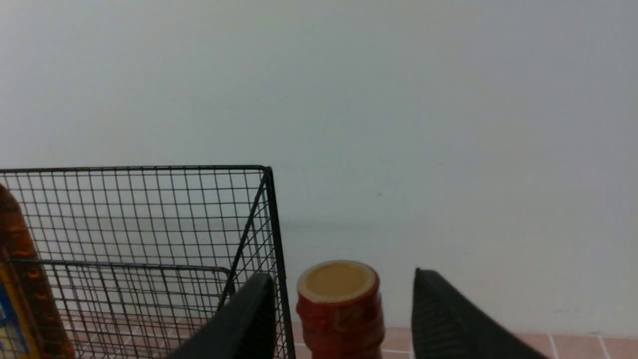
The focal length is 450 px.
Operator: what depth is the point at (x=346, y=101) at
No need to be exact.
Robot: The point at (x=346, y=101) sits 46 cm from the camera.
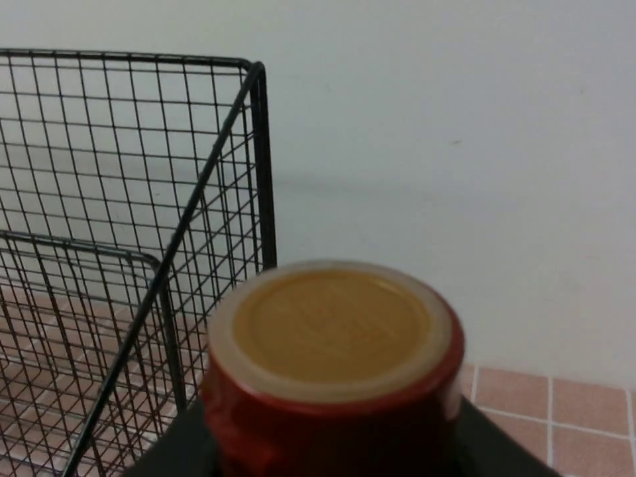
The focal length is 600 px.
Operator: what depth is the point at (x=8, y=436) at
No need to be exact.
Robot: The point at (x=8, y=436) sits 40 cm from the camera.
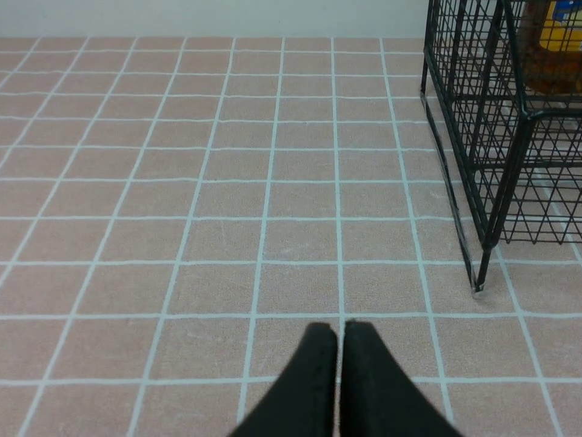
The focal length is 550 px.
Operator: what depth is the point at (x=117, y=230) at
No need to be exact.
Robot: The point at (x=117, y=230) sits 36 cm from the camera.
